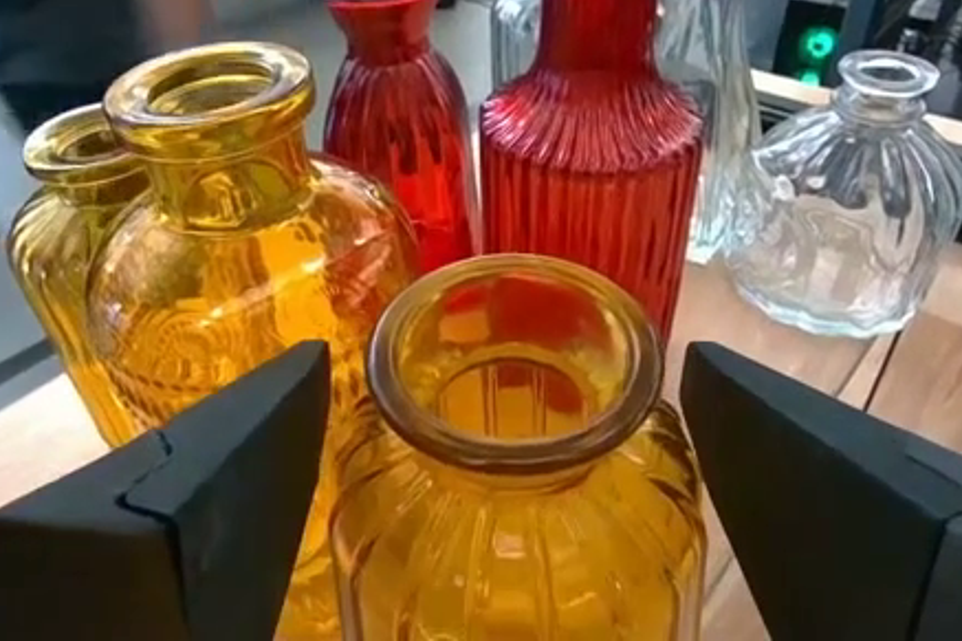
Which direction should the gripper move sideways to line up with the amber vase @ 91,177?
left
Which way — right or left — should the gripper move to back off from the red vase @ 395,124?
right
